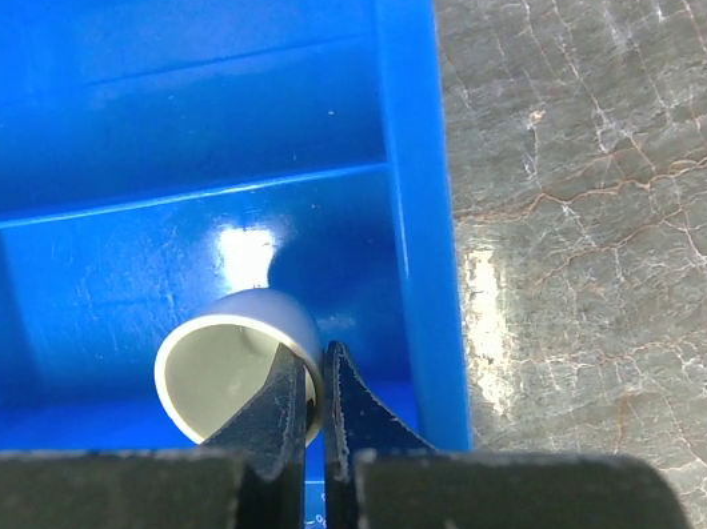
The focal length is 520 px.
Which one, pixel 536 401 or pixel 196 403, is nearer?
pixel 196 403

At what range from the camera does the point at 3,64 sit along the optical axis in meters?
0.178

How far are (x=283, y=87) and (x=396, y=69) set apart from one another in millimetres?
82

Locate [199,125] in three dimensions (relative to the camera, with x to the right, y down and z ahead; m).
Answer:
(-0.053, -0.048, 0.178)

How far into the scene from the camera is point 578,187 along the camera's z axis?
180 mm

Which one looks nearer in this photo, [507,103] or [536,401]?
[507,103]

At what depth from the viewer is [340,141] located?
176 mm

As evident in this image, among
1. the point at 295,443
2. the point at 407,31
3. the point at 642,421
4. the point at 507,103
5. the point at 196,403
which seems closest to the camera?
the point at 295,443

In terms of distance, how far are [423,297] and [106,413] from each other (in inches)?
6.04

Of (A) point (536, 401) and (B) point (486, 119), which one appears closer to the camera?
(B) point (486, 119)

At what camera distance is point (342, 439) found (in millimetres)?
79

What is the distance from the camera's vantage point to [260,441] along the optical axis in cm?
7.8

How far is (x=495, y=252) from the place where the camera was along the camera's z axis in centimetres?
18.7

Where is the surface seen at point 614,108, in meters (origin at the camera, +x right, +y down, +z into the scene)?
(0.084, -0.050, 0.173)

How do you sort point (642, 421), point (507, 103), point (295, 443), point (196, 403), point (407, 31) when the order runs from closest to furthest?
point (295, 443), point (407, 31), point (196, 403), point (507, 103), point (642, 421)

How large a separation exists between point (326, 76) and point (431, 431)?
117 mm

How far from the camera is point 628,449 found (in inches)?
7.82

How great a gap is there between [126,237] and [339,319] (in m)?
0.085

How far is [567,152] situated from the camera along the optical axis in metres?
0.177

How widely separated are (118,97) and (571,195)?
6.27 inches

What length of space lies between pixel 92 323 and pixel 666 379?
0.216 meters

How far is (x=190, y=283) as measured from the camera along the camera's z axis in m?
0.192

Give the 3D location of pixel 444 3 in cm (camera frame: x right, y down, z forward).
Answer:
(2.9, -8.4, 17.0)
